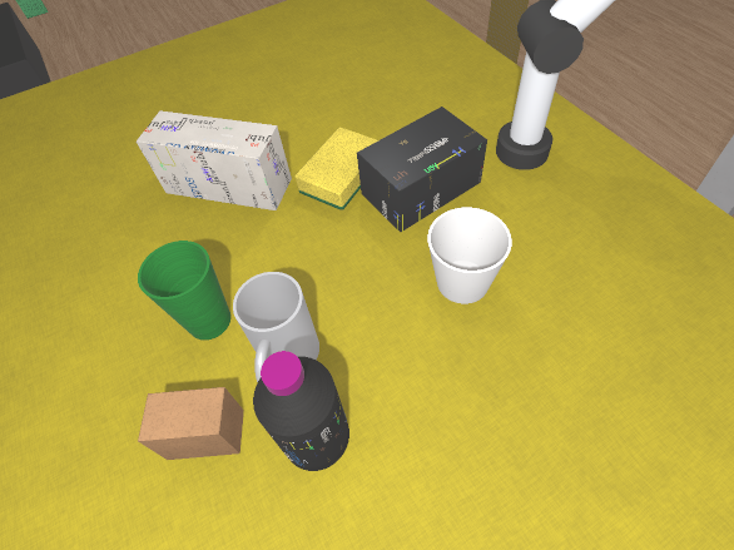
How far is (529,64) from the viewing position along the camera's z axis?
574mm

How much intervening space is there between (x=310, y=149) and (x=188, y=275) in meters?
0.287

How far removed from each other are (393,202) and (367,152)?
7.3 centimetres

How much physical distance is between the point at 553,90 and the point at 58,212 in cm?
68.5

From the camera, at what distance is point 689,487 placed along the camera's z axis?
1.479 feet

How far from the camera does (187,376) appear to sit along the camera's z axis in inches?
21.65

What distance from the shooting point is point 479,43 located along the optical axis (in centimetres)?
86.4

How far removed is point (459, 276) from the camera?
0.510 metres

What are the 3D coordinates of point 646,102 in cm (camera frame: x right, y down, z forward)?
(123.0, -76.2, 211.9)

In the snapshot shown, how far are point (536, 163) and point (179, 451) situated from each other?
55.5 cm

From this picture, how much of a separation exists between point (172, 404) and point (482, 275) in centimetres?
32.2

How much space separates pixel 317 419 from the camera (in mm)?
392

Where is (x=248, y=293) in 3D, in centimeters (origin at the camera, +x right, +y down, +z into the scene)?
(-11.6, 1.8, 49.3)

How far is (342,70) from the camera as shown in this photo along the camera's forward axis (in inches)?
33.29

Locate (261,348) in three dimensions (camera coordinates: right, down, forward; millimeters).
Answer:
(-96, 67, 458)

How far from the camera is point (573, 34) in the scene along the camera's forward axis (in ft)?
1.713

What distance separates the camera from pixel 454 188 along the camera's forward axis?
64.4 centimetres

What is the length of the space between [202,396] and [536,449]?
1.050ft
